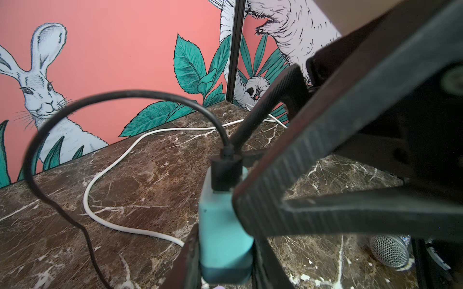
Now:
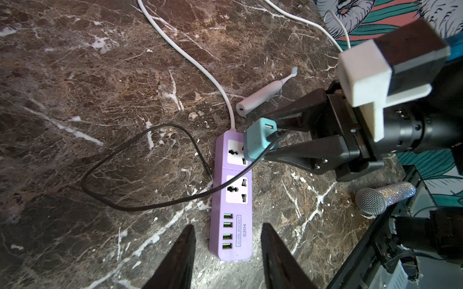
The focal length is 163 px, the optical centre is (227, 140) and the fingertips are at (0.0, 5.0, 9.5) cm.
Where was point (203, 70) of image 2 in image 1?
[149, 233]
